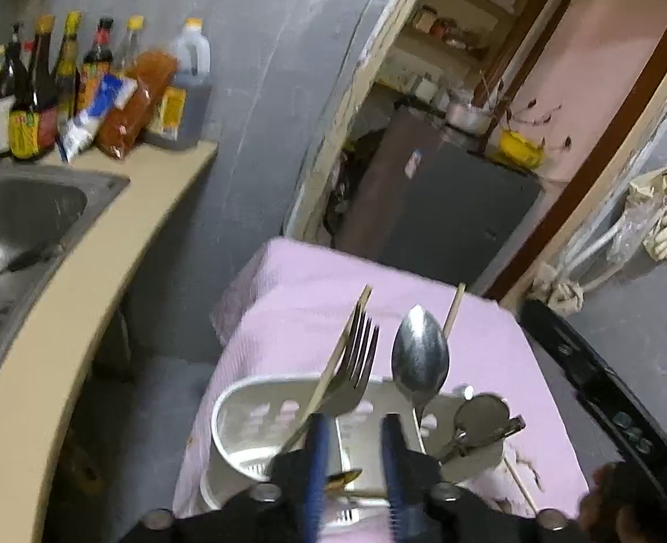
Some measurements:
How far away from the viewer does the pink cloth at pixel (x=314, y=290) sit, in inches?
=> 17.0 inches
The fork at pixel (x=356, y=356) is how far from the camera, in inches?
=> 6.8 inches
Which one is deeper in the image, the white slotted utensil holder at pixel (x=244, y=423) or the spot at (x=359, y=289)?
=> The spot at (x=359, y=289)
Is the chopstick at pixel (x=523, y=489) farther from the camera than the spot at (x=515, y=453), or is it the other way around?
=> The spot at (x=515, y=453)
